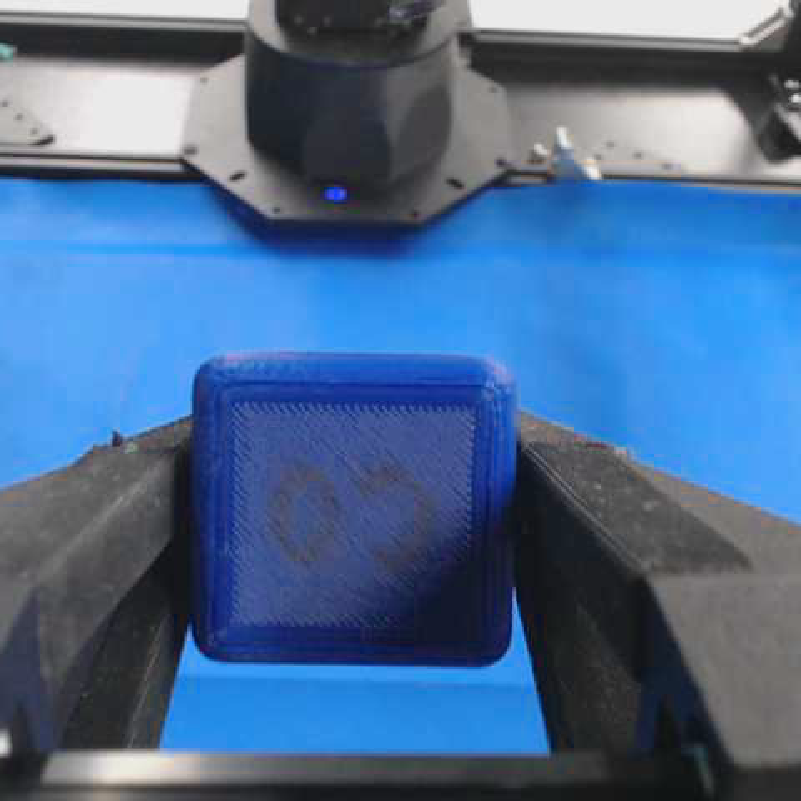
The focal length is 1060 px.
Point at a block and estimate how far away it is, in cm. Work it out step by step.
Position in the image: (352, 509)
Endpoints: (193, 506), (510, 511)
Apparent span = sqrt((510 - 193)^2 + (511 - 506)^2) = 317 px
True span ≈ 3.9 cm
Distance from the camera = focal length * true span / apparent span = 1060 * 3.9 / 317 = 13.0 cm
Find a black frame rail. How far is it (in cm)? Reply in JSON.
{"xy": [29, 100], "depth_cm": 70.1}
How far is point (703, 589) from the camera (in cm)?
9.1
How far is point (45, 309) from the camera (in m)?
0.569
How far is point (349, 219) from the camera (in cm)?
59.7
